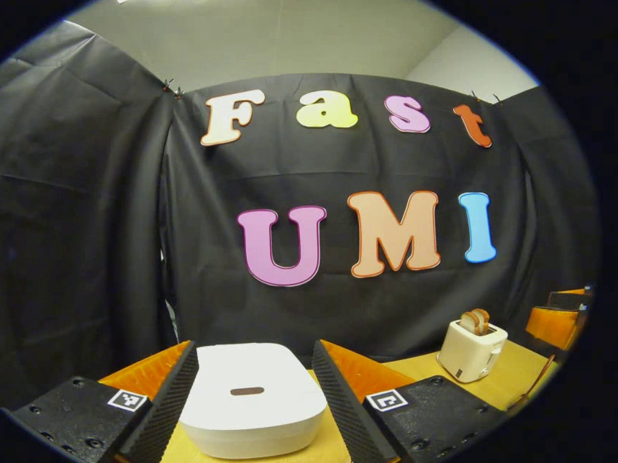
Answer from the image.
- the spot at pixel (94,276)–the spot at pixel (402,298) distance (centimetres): 99
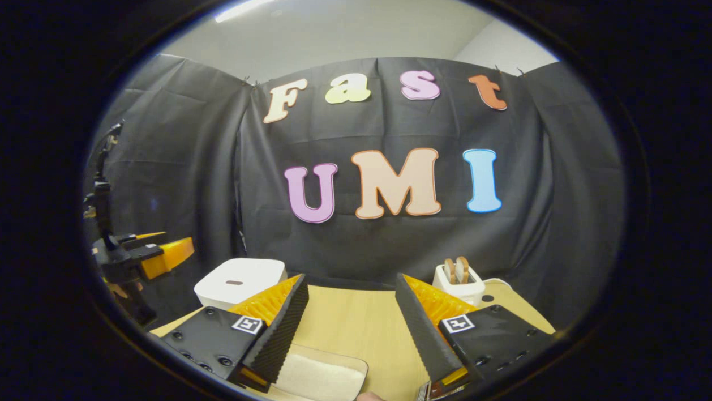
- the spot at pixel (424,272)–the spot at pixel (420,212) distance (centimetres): 32
